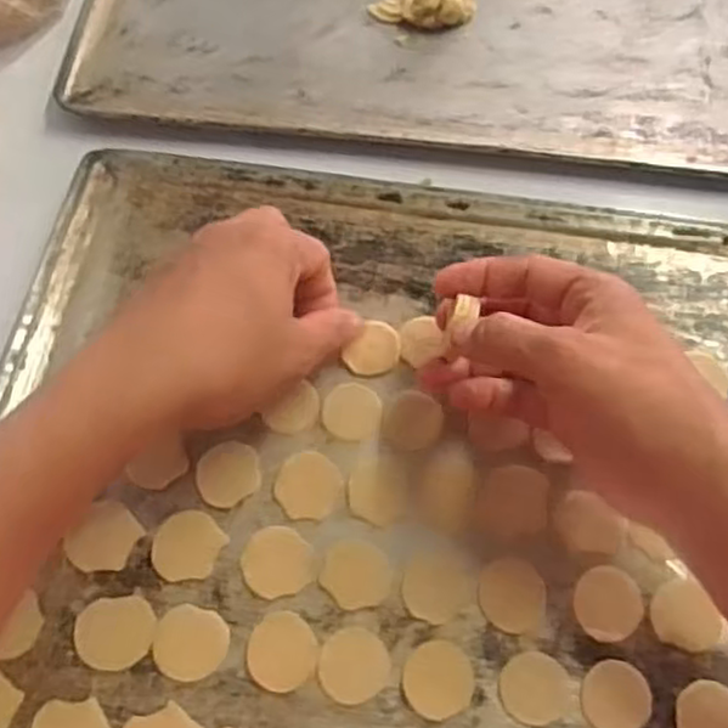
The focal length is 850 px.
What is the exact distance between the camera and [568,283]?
378 mm

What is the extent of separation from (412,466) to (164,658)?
0.455ft

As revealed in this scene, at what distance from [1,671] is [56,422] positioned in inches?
4.91

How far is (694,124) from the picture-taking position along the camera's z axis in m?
0.516

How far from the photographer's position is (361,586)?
385mm

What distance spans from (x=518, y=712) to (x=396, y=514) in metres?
0.098

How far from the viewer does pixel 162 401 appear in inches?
12.89

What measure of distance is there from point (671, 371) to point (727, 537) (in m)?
0.063

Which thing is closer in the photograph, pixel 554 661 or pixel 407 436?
pixel 554 661

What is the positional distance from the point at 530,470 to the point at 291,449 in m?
0.117

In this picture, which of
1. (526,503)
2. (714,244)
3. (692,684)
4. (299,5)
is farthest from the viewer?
(299,5)

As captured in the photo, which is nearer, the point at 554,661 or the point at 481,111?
the point at 554,661

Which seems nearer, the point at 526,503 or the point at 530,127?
the point at 526,503

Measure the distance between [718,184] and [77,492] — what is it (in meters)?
0.402

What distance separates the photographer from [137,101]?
50.0 centimetres

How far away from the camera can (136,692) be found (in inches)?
14.18

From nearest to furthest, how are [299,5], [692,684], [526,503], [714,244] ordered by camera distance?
[692,684] → [526,503] → [714,244] → [299,5]

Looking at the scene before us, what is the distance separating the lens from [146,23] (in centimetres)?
53.5

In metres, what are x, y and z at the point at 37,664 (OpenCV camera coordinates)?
(-0.136, 0.124, 0.361)

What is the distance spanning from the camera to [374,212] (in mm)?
476

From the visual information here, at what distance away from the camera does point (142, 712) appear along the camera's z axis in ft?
1.169

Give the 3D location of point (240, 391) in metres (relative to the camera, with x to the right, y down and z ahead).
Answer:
(-0.050, 0.011, 0.347)

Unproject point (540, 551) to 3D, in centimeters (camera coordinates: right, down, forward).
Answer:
(8.2, 8.6, 39.6)
